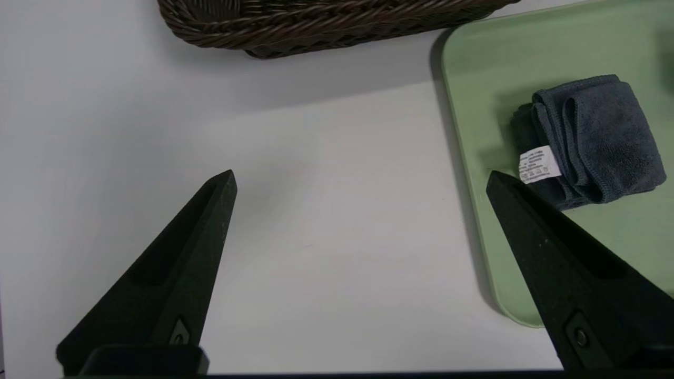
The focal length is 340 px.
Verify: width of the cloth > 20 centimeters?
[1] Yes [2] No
[2] No
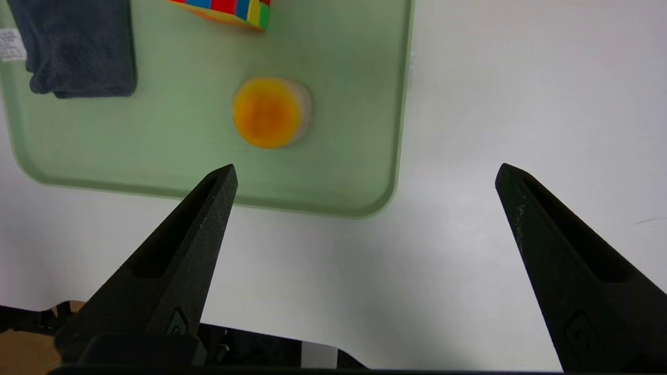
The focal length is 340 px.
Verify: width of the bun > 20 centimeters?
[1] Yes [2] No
[2] No
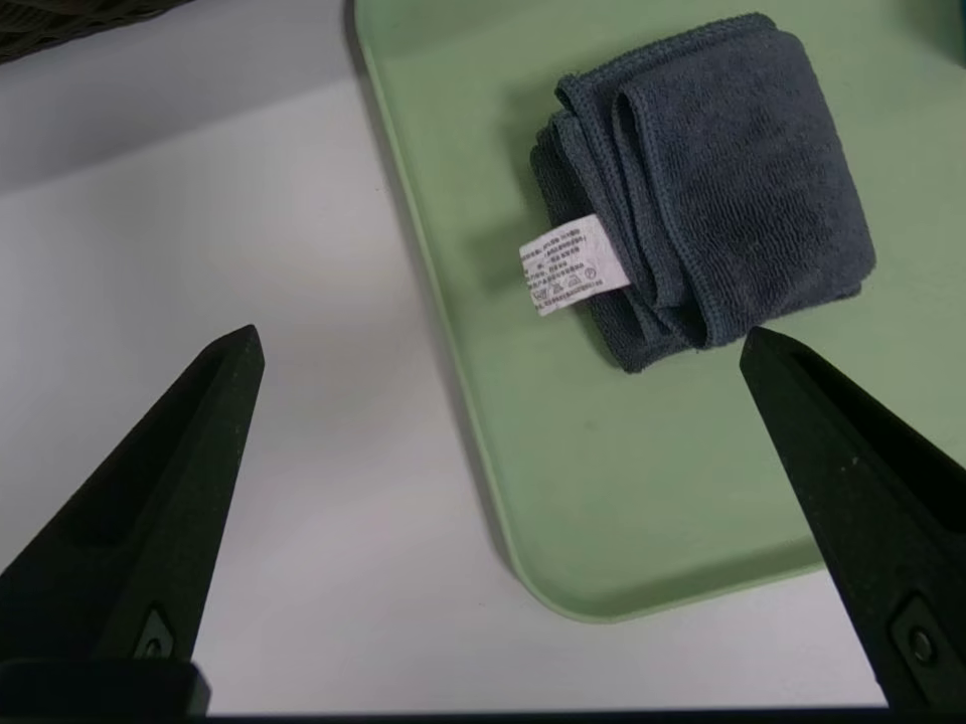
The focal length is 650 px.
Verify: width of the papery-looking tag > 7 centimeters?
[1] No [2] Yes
[1] No
